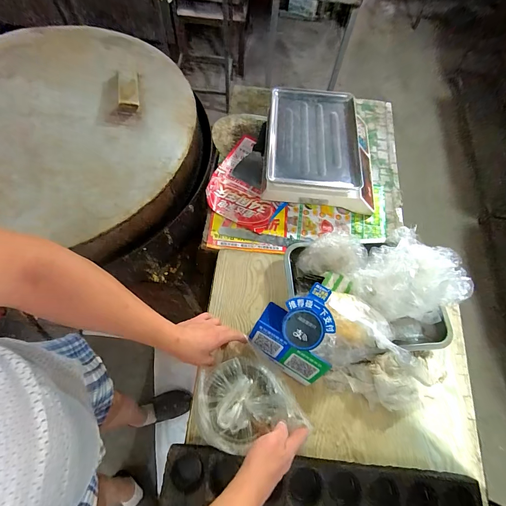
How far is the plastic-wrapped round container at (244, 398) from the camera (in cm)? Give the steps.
Edges: (237, 343), (290, 431)
Physical size ≈ 20.1 cm
Size in pixels = √((290 − 237)² + (431 − 343)²) = 103 px
Focal length ≈ 290 px
Distance from the camera = focal length × physical size / size in pixels = 290 × 20.1 / 103 = 56.6 cm
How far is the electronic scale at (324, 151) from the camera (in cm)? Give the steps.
Edges: (317, 90), (317, 204)
Physical size ≈ 32.2 cm
Size in pixels = 204 − 90 = 114 px
Distance from the camera = focal length × physical size / size in pixels = 290 × 32.2 / 114 = 81.9 cm
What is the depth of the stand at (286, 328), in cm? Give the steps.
Edges: (313, 285), (313, 382)
Physical size ≈ 19.6 cm
Size in pixels = 382 − 285 = 97 px
Distance from the camera = focal length × physical size / size in pixels = 290 × 19.6 / 97 = 58.6 cm
